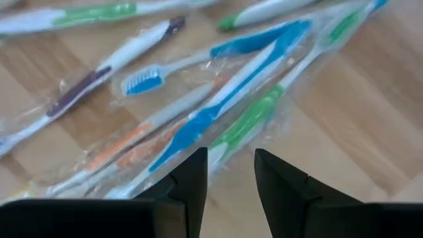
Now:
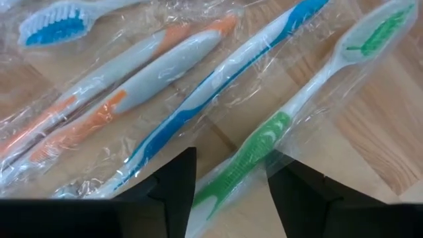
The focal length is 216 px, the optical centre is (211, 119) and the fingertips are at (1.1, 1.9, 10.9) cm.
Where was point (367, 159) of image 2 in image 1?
[360, 166]
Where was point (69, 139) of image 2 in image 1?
[147, 151]
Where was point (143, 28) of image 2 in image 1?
[199, 79]
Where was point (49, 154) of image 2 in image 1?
[133, 161]
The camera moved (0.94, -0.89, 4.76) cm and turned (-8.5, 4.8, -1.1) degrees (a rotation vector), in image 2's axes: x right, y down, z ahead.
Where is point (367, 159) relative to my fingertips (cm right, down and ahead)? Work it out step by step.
Same point in image 1: (360, 166)
Lens distortion: small
With the camera's turn undone = (360, 166) rotated by (8.5, -4.8, 1.1) degrees = (331, 134)
Parallax in x = 331 - 367 = -36 px
Pixels from centre = 331 - 211 = 120 px
Depth = (focal length * move right - pixels from centre * move ahead) / parallax = (216 * 0.94 - 120 * 4.76) / (-36) = (203.04 - 571.2) / (-36) = -368.16 / (-36) = 10.2 cm
Right of the camera = (x - centre x) * depth / focal length = (367 - 211) * 10.2 / 216 = 7.4 cm
Down from the camera = (y - centre y) * depth / focal length = (159 - 119) * 10.2 / 216 = 1.9 cm
Offset = (right, down, depth) - fingertips = (7.4, 1.9, 10.2) - (1.1, 1.9, 10.9) = (6.3, 0.0, -0.7) cm
Between the fingers? no
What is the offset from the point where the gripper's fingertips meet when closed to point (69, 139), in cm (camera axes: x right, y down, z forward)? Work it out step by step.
Same point in image 1: (147, 151)
Lens distortion: small
With the camera's turn undone = (147, 151) rotated by (8.5, -4.8, 1.1) degrees = (127, 118)
Parallax in x = 127 - 69 = 58 px
Pixels from centre = 127 - 211 = -84 px
Depth = (focal length * move right - pixels from centre * move ahead) / parallax = (216 * 0.94 - (-84) * 4.76) / 58 = (203.04 - (-399.84)) / 58 = 602.88 / 58 = 10.4 cm
Right of the camera ~ -7.0 cm
Down from the camera ~ 0.9 cm
Offset = (right, down, depth) - fingertips = (-7.0, 0.9, 10.4) - (1.1, 1.9, 10.9) = (-8.1, -1.0, -0.5) cm
Between the fingers? no
